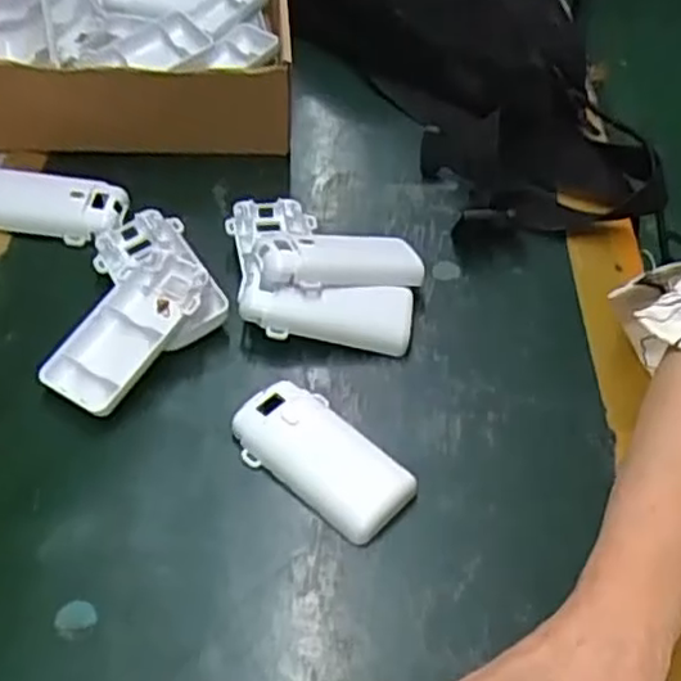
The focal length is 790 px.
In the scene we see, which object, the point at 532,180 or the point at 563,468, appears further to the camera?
the point at 532,180

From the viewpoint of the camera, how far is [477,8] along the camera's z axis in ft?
1.921

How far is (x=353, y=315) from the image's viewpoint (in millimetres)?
440

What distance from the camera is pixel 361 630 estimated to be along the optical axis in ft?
1.108

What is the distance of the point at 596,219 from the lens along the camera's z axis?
0.508 meters

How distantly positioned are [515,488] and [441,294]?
0.450 feet

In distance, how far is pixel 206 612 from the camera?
0.342 metres

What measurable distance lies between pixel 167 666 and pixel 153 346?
16.0cm

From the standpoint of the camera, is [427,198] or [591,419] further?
[427,198]

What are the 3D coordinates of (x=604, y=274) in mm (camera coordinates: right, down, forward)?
(165, -41, 487)

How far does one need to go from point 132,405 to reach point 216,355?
0.053 m

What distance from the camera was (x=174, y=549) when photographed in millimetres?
364

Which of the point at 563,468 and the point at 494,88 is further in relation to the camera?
the point at 494,88

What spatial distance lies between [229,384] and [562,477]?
7.15 inches

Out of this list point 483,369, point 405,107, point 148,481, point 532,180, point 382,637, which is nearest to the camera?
point 382,637

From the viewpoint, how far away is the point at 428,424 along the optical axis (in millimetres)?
410

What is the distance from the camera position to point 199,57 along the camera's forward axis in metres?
0.550

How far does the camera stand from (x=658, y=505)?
26.4 cm

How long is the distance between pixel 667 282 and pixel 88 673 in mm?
333

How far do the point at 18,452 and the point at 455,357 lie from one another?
229 millimetres

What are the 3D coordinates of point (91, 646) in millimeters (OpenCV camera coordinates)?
(-103, 128, 332)

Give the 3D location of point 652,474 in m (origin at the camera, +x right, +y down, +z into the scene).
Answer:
(0.111, 0.048, 0.273)

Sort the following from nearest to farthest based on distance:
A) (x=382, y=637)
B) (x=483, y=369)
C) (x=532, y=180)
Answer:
1. (x=382, y=637)
2. (x=483, y=369)
3. (x=532, y=180)
